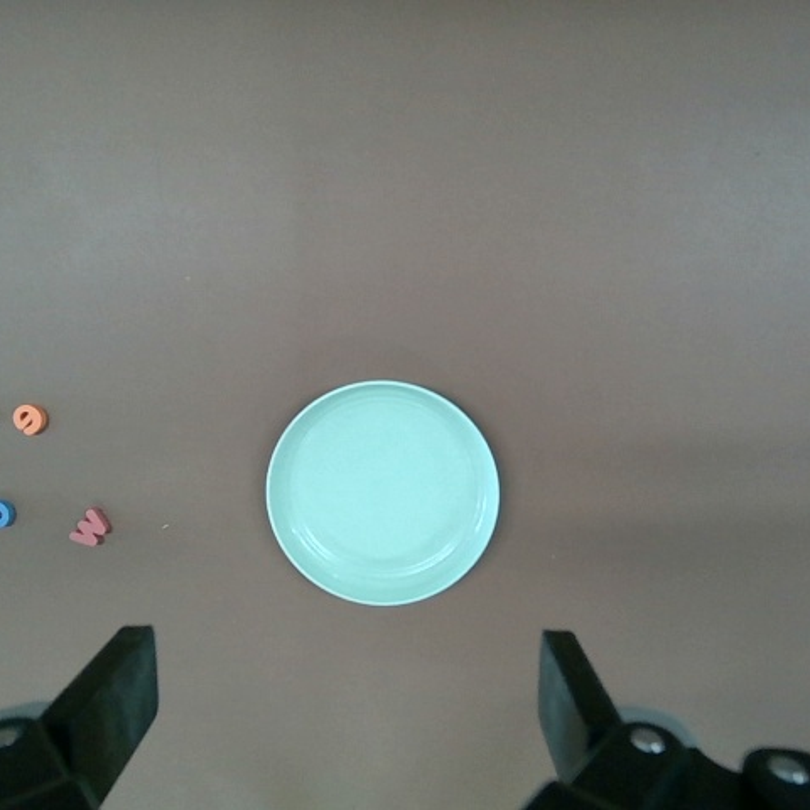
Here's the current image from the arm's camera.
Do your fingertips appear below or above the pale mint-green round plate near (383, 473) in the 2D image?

The fingertips appear below the pale mint-green round plate near (383, 473) in the 2D image.

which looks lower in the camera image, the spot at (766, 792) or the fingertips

The spot at (766, 792) is lower in the camera image.

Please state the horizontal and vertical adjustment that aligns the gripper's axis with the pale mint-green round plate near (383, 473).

It's 0.003 m to the right and 0.045 m down in the gripper's frame.

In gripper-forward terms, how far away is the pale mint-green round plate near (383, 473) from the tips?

0.405 m or so.

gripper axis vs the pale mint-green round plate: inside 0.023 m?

No

